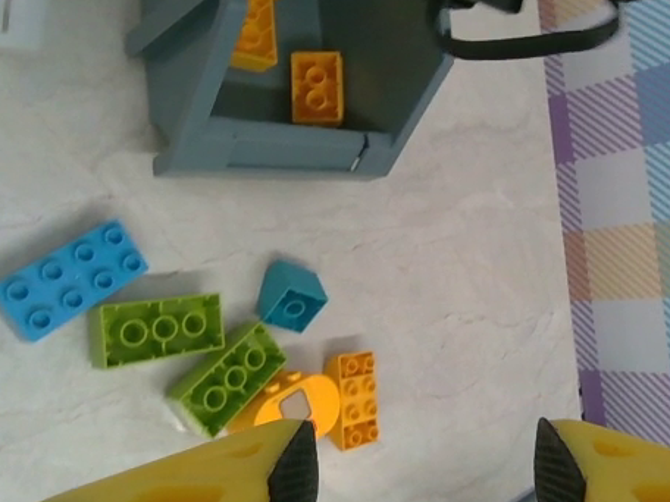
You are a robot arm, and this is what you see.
**Measured only along the gripper's pointing direction, how far away from the fingertips is the long green lego at pixel <229, 377>?**
20 centimetres or so.

**left or right of the gripper, the long green lego at pixel <229, 377>?**
Easy: left.

**Along the gripper's pointing direction, would the blue lego at pixel <40, 297> lie beyond a 6.4 centimetres advance? Return a boolean.**
true

**side-to-side offset of the blue lego at pixel <40, 297> from fingertips**
Maybe 18 centimetres left.

